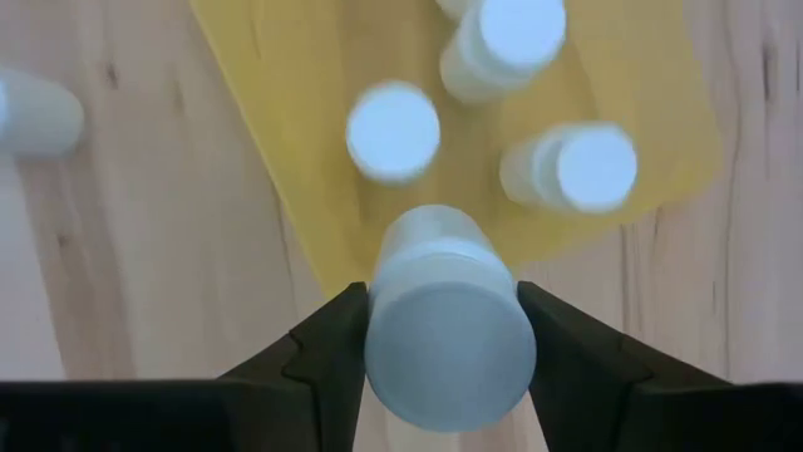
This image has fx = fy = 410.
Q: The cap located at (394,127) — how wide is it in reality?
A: 3.6 cm
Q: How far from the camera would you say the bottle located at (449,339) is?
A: 8.1 cm
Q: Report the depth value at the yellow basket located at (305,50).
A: 22.1 cm
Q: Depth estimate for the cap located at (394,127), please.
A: 15.9 cm
